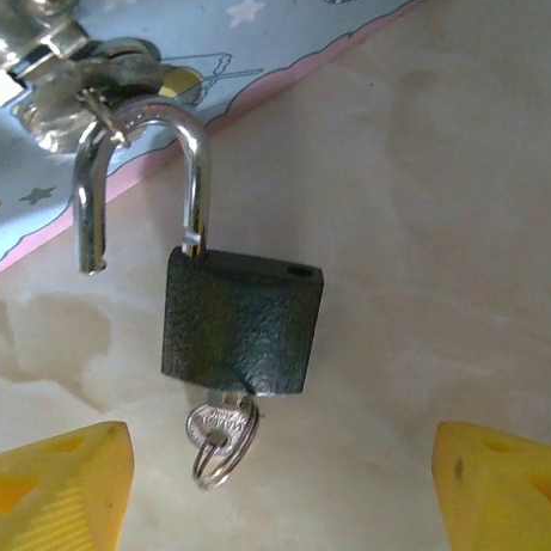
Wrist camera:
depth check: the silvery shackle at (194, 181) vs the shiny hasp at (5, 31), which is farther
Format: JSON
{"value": "silvery shackle"}
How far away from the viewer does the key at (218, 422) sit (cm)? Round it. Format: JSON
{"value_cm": 11}
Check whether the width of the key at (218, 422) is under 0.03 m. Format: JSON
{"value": true}
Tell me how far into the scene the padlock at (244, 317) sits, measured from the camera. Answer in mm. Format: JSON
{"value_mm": 94}
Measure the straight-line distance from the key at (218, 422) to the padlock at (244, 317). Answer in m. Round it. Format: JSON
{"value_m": 0.03}
